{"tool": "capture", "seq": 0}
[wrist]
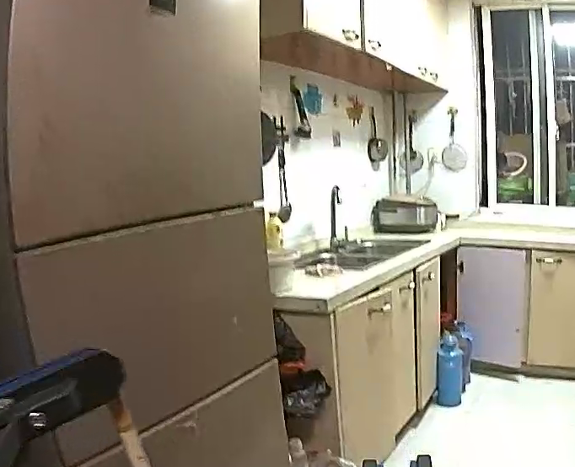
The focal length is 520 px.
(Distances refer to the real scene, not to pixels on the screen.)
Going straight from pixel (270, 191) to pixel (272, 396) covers 1201 mm.
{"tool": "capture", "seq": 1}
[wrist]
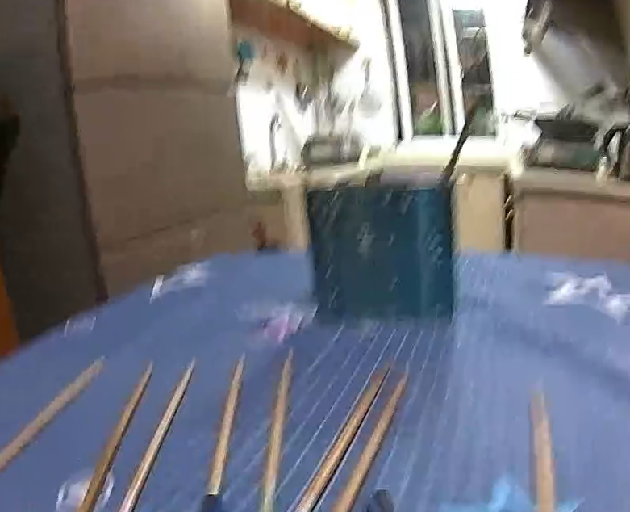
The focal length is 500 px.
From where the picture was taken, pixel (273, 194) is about 1820 mm away.
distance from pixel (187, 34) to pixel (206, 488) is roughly 1161 mm
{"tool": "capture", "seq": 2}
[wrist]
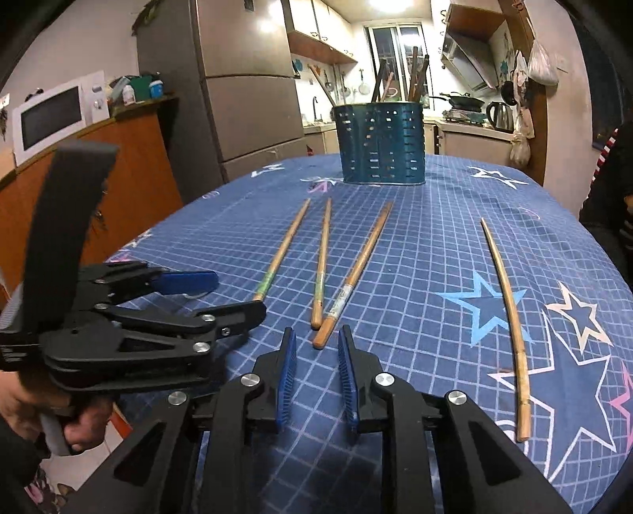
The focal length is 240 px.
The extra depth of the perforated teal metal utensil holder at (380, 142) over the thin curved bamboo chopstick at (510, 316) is 220 mm.
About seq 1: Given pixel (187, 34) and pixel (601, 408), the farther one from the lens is pixel (187, 34).
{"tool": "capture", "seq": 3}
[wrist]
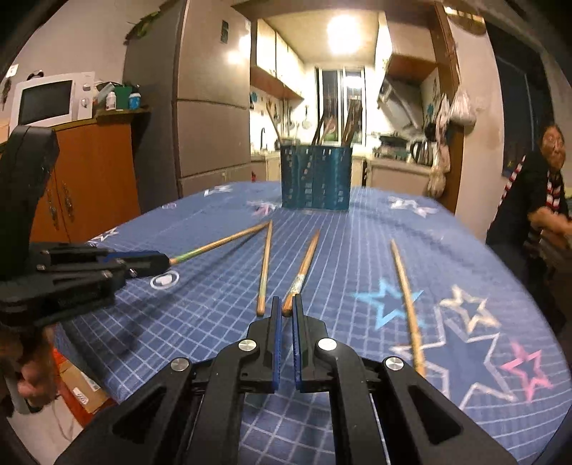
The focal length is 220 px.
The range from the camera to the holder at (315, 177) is 421 mm.
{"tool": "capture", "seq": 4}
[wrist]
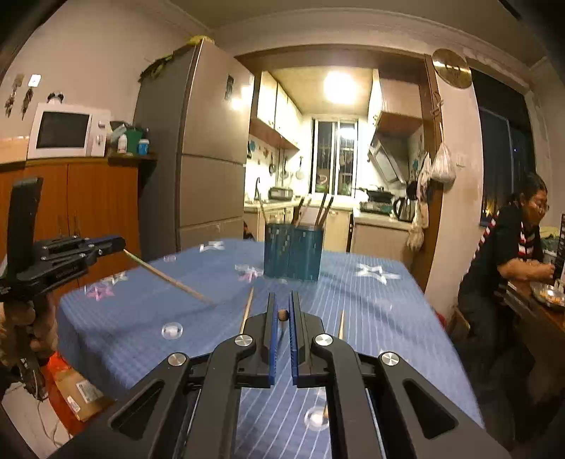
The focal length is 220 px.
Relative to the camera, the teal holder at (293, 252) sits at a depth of 531 mm.
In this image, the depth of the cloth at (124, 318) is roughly 299 mm.
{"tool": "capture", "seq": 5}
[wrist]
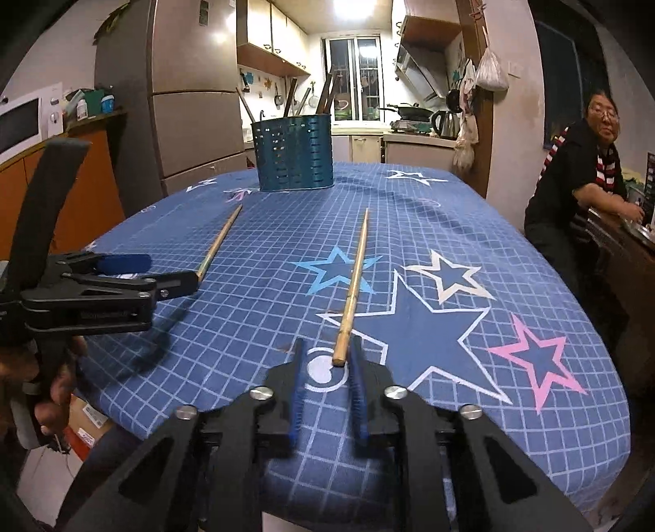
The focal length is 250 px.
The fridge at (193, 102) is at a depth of 747 mm.
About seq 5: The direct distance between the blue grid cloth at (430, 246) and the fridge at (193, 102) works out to 1088 mm.
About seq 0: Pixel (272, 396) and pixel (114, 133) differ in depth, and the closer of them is pixel (114, 133).
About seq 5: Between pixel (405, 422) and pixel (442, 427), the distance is 13 mm.
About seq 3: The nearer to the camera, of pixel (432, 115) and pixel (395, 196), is pixel (395, 196).
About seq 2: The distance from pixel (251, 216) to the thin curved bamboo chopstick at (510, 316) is 328 mm.
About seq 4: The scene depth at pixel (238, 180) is 1328 mm.
